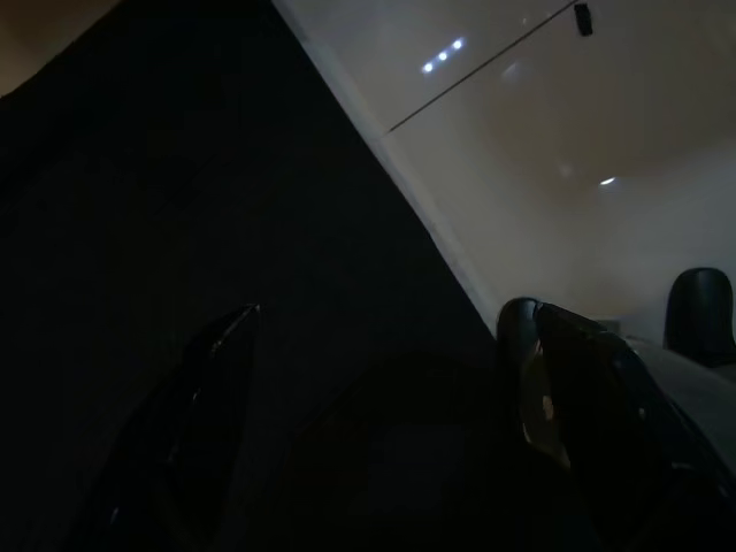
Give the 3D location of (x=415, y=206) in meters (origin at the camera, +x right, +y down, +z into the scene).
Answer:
(0.057, -0.087, 0.612)

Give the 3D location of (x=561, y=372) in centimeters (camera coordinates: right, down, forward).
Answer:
(3.9, 2.0, 9.6)

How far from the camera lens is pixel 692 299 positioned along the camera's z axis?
57.5 centimetres

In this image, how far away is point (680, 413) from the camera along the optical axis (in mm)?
69

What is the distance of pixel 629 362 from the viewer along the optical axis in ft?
0.254

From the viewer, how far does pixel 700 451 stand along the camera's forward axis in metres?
0.064

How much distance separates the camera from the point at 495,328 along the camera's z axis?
54.0 cm

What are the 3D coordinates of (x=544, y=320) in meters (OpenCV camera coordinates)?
(0.039, 0.011, 0.106)

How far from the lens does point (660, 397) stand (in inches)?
2.84

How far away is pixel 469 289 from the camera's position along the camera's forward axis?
0.604 m

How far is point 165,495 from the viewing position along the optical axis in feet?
0.210

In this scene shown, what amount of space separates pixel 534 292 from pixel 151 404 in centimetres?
60.2

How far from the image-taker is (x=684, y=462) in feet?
0.210
